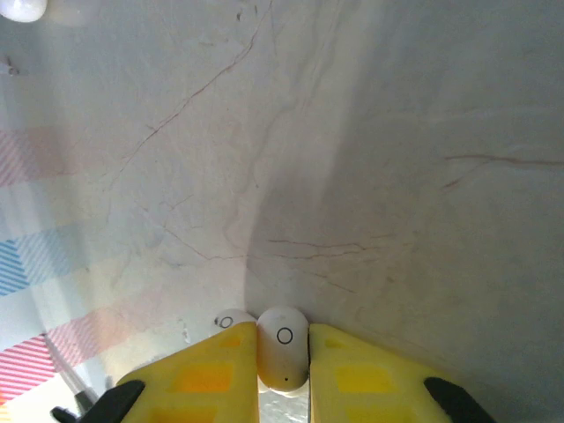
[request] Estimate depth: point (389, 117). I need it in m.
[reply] 0.065 m
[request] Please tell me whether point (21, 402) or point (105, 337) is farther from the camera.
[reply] point (21, 402)
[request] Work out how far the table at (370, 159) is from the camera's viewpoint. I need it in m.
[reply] 0.070 m
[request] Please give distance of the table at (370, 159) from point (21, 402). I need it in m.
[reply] 0.766 m
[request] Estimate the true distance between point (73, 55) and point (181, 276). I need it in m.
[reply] 0.118 m
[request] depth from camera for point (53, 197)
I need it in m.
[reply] 0.268 m
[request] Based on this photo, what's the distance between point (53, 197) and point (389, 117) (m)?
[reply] 0.283 m
